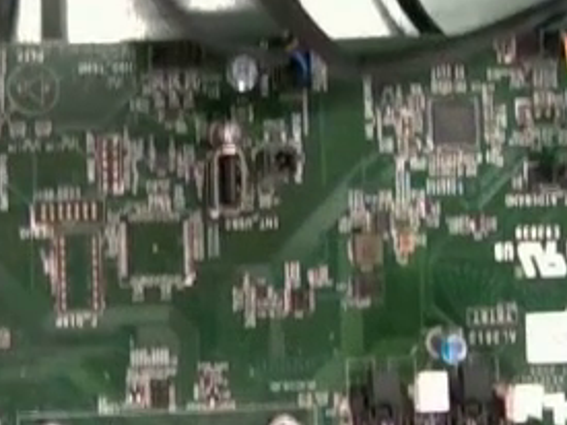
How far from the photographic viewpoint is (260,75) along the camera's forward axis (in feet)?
0.659

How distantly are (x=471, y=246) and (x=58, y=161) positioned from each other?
10.2cm

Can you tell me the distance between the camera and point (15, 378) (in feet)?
0.609

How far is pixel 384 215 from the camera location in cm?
20.5

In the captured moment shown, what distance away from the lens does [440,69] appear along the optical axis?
0.691 feet

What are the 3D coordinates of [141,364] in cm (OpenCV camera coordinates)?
(-3.4, 3.6, 19.2)

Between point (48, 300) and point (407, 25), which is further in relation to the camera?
point (407, 25)

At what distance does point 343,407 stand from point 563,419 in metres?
0.055

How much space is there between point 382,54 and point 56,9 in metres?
0.082

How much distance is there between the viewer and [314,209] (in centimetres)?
20.2

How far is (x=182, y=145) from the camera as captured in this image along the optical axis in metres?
0.196

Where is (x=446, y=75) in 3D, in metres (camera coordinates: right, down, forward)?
(0.039, -0.033, 0.211)

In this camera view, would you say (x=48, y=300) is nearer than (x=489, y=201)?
Yes

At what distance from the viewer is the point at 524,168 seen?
0.701ft

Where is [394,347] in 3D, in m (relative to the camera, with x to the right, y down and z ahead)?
(0.026, 0.033, 0.205)

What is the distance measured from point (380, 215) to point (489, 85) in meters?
0.043

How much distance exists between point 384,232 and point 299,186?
2.3cm

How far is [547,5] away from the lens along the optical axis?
20.4 cm

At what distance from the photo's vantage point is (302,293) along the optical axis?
200mm

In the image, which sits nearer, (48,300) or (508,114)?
(48,300)

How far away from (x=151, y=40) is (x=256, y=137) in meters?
0.034
